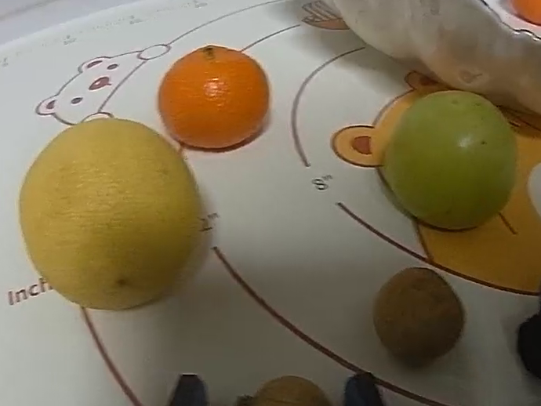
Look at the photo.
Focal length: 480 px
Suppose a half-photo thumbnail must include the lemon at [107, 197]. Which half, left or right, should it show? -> left
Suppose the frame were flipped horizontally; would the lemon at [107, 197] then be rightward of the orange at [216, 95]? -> yes
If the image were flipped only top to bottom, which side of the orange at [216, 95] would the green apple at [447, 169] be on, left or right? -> right
